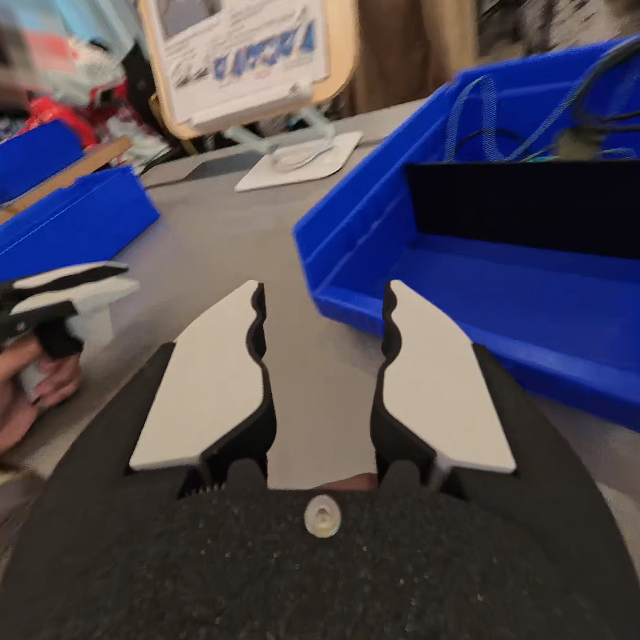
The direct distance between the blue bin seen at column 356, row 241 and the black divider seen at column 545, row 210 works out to 14.7cm.
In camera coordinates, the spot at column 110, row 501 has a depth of 5.7cm.
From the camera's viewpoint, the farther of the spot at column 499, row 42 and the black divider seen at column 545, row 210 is the spot at column 499, row 42.
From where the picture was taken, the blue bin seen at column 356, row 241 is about 25.6cm away.
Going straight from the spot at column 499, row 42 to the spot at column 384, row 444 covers 454.5cm.
